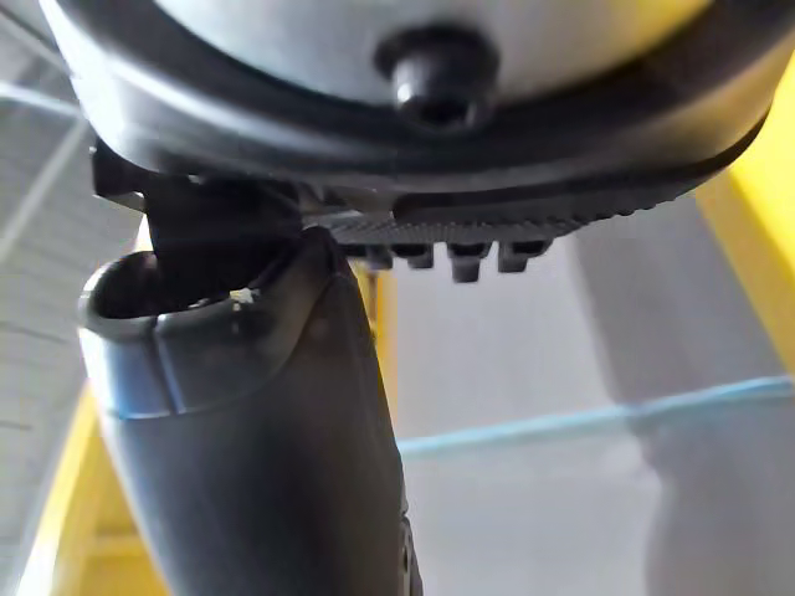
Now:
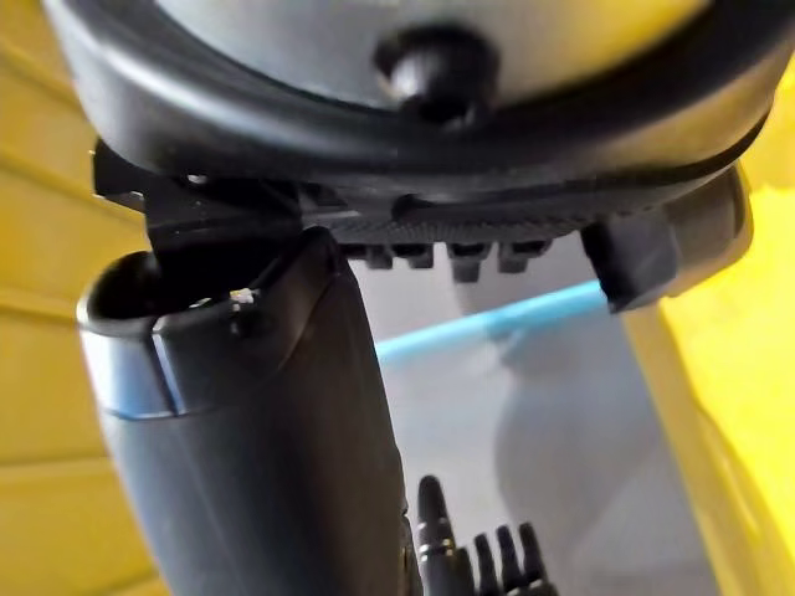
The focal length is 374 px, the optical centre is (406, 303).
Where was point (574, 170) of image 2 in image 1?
on the gripper
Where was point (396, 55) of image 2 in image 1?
on the gripper
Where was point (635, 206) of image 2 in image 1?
on the gripper
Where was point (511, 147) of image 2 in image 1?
on the gripper
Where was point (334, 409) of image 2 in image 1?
on the gripper
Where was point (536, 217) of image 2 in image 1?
on the gripper
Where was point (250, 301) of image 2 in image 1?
on the gripper
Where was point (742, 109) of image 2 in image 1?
on the gripper
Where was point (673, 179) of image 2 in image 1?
on the gripper
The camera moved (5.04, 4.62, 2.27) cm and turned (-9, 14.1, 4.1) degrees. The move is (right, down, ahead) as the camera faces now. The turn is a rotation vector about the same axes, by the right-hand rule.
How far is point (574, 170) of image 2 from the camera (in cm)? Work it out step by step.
Match in image 1: it moves with the camera, so can't triangulate
Estimated depth ≈ 5.8 cm
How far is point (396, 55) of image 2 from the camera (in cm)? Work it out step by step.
Match in image 1: it moves with the camera, so can't triangulate
Estimated depth ≈ 4.8 cm
